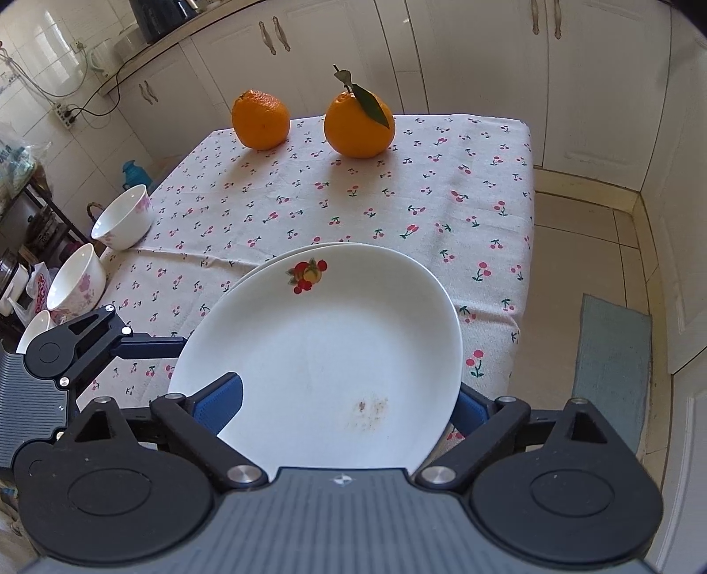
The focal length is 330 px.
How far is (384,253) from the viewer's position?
0.179 metres

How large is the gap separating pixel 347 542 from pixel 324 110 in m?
1.259

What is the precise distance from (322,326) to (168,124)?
1779 mm

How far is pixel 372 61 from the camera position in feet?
2.686

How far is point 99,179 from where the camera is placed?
4.614ft

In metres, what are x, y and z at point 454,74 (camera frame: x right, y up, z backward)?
(0.327, 0.670, -0.751)

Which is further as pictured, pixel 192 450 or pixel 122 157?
pixel 122 157

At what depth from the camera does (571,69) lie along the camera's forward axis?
0.549 m

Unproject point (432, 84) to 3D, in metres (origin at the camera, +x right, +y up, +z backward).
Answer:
(0.273, 0.665, -0.815)

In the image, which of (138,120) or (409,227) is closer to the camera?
(409,227)

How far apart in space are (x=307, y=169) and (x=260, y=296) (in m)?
0.236

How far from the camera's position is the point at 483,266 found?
9.34 inches

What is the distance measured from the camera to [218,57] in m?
0.942

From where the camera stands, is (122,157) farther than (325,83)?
Yes

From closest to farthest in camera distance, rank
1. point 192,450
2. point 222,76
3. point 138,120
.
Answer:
1. point 192,450
2. point 222,76
3. point 138,120

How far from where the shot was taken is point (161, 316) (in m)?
0.307

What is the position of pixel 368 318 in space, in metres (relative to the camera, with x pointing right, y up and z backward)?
(0.014, -0.008, -0.178)

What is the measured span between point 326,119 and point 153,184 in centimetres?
160.4

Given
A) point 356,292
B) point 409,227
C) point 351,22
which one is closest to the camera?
point 356,292

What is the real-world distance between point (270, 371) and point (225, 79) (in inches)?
52.97

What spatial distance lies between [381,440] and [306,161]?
35.1 centimetres

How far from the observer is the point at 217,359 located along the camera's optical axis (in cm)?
19.2

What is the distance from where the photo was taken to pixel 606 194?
0.804 metres
